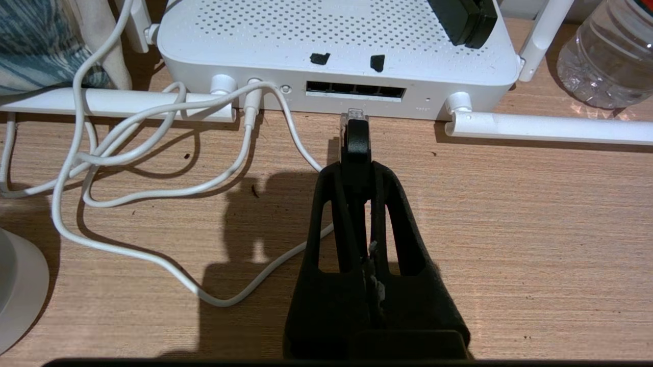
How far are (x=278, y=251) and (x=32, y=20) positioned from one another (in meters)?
0.145

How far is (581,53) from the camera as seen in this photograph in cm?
21.3

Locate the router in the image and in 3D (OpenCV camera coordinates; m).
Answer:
[336, 46], at (0.005, -0.077, 0.177)

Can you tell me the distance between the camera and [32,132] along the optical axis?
0.178 m

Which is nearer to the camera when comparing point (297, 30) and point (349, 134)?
point (349, 134)

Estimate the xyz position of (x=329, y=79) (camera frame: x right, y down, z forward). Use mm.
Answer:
(1, -58, 175)

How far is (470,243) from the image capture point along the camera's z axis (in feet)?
0.564

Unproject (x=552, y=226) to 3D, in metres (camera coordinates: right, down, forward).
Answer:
(0.122, 0.020, 0.180)

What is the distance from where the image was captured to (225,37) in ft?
0.570

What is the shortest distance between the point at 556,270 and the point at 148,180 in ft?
0.704

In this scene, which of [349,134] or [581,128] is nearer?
[349,134]

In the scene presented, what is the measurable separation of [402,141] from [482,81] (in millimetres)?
53

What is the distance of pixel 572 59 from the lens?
220mm

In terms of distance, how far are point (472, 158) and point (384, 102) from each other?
2.43 inches

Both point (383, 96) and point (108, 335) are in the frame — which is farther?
point (383, 96)

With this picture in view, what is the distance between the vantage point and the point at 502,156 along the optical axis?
19.8cm

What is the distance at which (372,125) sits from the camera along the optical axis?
0.200 m

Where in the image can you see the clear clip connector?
[353, 115]

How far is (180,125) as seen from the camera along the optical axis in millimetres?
190

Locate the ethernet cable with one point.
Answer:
[355, 144]
